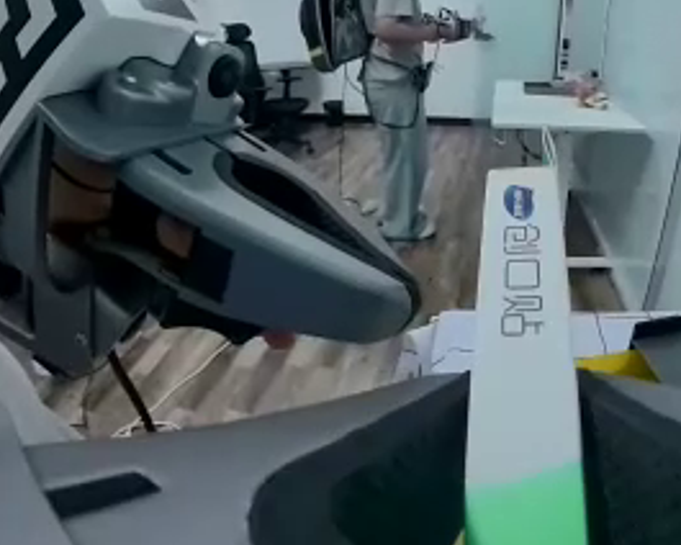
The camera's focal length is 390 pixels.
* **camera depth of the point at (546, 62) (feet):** 9.7
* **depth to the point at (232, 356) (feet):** 5.2
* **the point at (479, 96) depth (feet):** 11.2
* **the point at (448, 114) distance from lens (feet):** 12.0
